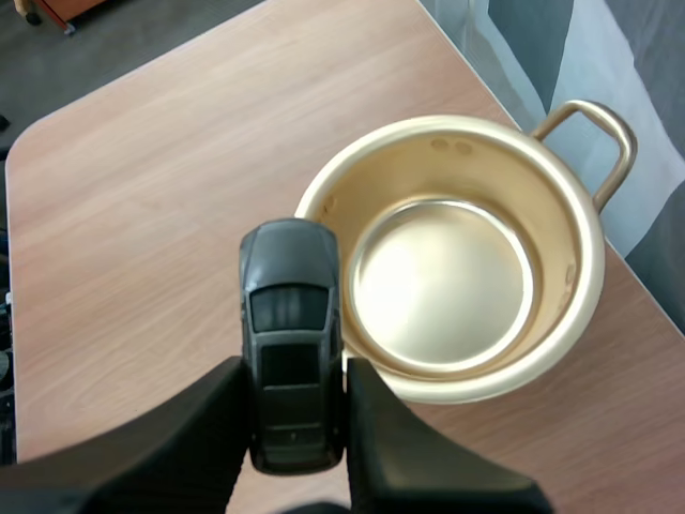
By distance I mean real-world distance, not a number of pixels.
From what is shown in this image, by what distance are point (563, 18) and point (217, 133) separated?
30.0 centimetres

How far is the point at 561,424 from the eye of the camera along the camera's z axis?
24.0 centimetres

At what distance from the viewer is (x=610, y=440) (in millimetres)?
231

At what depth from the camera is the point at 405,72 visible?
0.362 meters

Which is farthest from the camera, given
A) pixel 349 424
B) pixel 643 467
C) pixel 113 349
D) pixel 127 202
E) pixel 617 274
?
pixel 127 202

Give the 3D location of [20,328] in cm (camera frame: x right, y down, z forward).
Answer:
(-28.3, 5.9, 35.9)

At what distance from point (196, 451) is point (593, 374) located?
0.804 feet

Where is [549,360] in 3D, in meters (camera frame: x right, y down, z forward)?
(0.095, 0.046, 0.191)

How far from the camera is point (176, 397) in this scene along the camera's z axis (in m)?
0.090

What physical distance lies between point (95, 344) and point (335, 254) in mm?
306

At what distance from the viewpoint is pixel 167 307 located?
0.331m

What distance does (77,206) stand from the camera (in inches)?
15.60

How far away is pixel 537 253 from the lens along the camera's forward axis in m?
0.256

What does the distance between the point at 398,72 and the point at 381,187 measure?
0.488 feet

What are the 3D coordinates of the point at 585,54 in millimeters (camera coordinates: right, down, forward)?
(166, -143, 282)

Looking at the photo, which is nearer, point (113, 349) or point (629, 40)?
point (629, 40)

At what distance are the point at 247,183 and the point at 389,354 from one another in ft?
0.635

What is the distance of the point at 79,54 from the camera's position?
5.831 feet

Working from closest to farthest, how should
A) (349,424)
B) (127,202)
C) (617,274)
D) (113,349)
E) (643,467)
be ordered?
(349,424), (643,467), (617,274), (113,349), (127,202)

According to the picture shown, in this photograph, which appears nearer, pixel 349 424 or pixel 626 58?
pixel 349 424

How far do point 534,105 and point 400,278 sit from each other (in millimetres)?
247

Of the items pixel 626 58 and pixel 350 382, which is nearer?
pixel 350 382

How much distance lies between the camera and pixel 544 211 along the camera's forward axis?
0.237 metres
